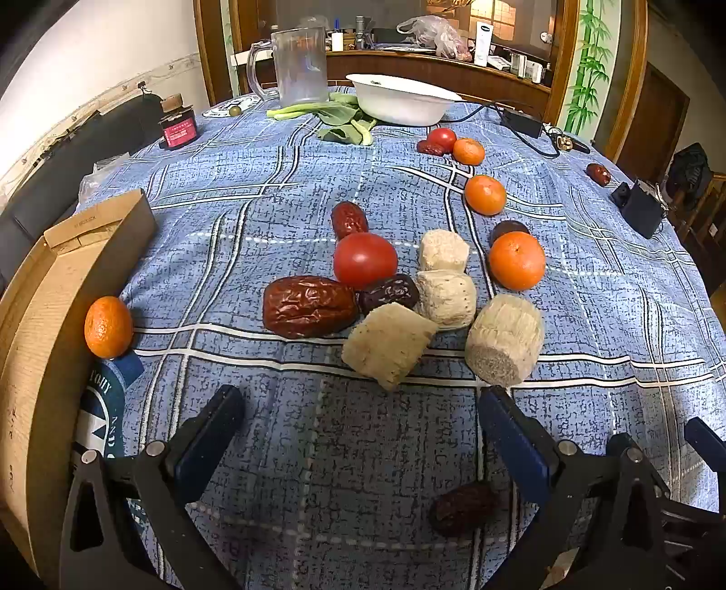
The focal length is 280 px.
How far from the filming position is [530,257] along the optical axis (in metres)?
0.129

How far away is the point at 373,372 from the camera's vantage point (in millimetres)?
102

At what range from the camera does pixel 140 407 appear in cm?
10.0

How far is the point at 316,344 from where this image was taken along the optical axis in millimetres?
126

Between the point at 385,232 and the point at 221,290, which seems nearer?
the point at 221,290

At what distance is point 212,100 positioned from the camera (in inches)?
38.55

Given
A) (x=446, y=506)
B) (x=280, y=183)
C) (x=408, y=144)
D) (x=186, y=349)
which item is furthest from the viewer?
(x=408, y=144)

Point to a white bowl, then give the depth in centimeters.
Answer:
(402, 102), 25.5 centimeters

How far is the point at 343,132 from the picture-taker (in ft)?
0.748

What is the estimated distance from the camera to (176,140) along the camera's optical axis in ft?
0.989

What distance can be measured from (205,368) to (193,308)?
0.132ft

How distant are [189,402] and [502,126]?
51.9cm

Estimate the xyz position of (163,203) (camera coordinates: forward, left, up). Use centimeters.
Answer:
(21.0, 19.6, 10.1)

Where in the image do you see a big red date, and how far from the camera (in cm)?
[310,306], 11.5 cm

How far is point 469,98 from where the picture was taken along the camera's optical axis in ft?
2.096

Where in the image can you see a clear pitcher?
(299, 63)

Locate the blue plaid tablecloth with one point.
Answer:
(272, 191)

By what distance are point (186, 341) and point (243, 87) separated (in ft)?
4.351

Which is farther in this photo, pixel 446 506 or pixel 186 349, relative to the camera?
pixel 186 349

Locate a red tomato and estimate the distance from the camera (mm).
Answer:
(365, 259), 131 mm

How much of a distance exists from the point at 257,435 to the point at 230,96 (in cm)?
161.5

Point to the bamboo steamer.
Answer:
(36, 344)

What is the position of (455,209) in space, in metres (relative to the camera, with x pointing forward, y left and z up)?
(0.191, -0.069, 0.072)
